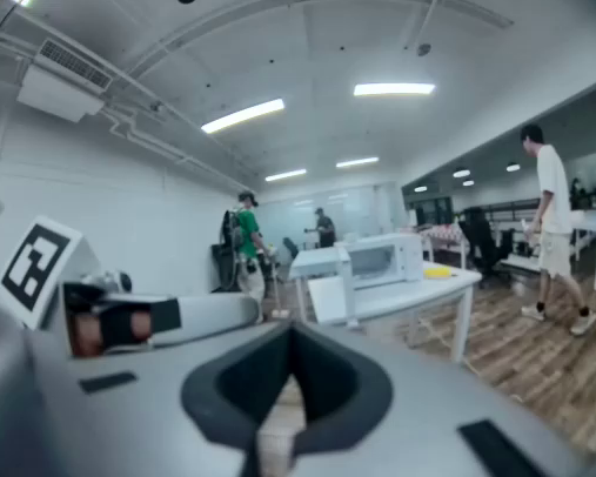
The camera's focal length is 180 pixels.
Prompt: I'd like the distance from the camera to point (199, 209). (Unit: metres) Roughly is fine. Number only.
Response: 3.64

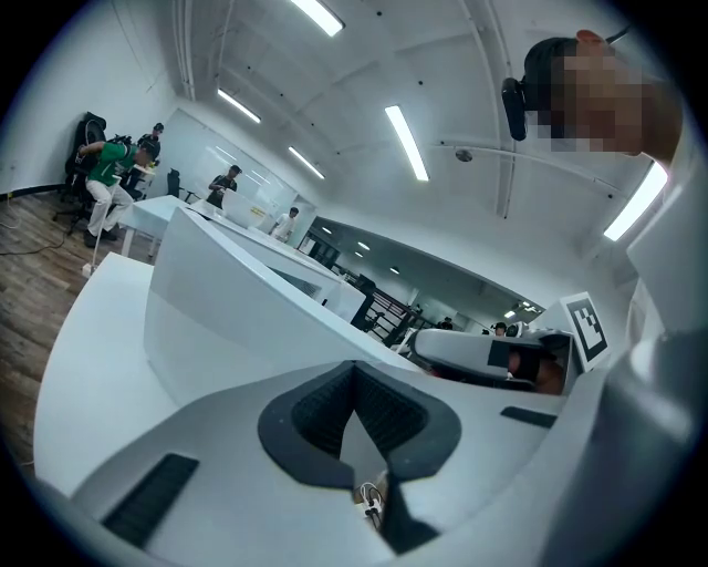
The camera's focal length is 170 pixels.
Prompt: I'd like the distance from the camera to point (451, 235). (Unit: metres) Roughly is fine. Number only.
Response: 2.95

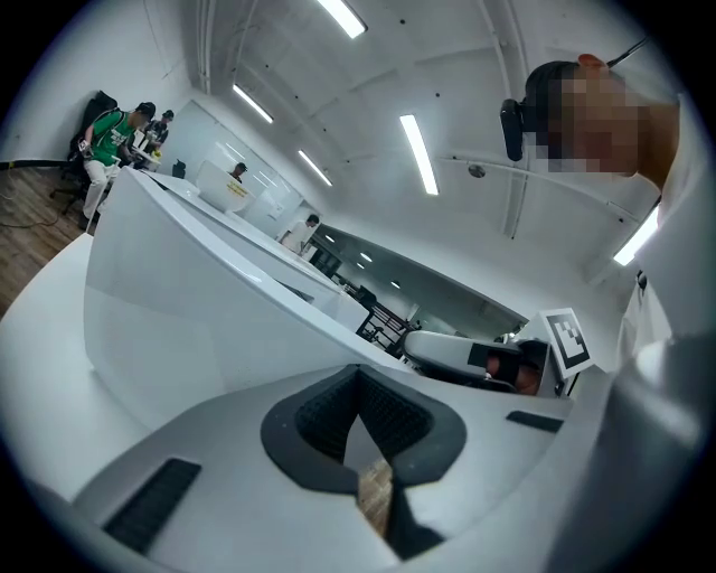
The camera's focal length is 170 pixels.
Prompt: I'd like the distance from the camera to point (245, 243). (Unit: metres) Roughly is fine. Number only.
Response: 0.19

